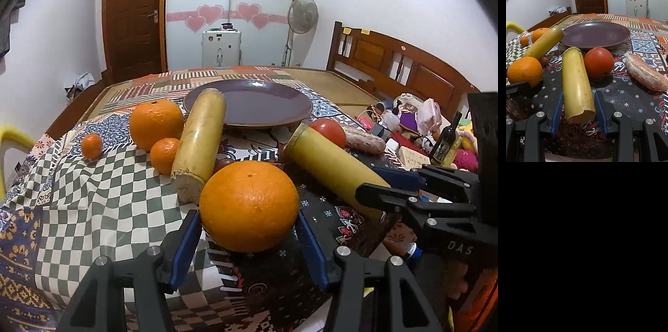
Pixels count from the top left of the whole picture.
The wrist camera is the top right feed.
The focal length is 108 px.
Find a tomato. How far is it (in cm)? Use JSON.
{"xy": [599, 62], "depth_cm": 15.4}
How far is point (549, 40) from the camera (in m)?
0.220
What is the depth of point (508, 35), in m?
1.182
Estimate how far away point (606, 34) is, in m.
0.279
